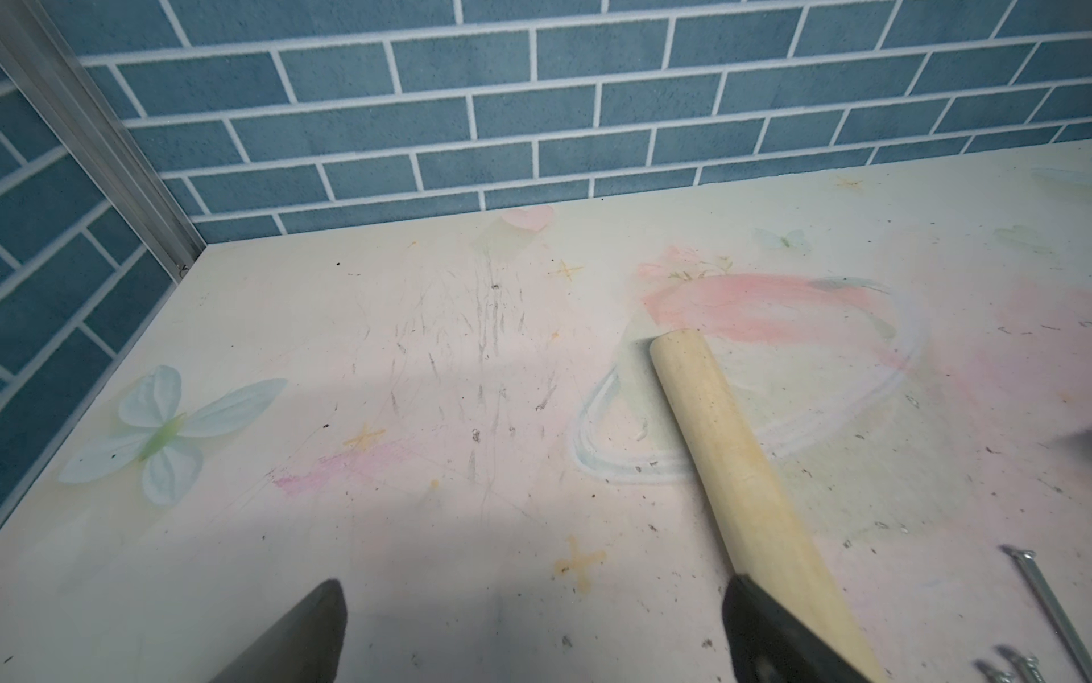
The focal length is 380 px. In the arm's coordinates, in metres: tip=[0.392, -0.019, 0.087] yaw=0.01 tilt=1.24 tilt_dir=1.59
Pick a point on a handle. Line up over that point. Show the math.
Handle: at (768, 539)
Spot straight below the gripper: (539, 649)
Offset right in the picture ≈ 0.095 m
Offset up in the picture ≈ 0.031 m
Picture right, in the arm's axes = (cos(yaw), sin(yaw)) = (cos(0.01), sin(0.01)) = (1.000, 0.010)
Picture up, in the arm's axes = (-sin(yaw), cos(yaw)) = (-0.010, 1.000)
Move = offset right · picture right + offset up · picture up = 0.095 · (1.000, 0.010) + 0.031 · (-0.010, 1.000) = (0.095, 0.032) m
Target = tip + move = (0.392, -0.019) + (0.095, 0.032) = (0.487, 0.013) m
Distance to move = √(0.095² + 0.032²) = 0.100 m
Already lined up (within 0.02 m)? 0.100 ≥ 0.02, so no
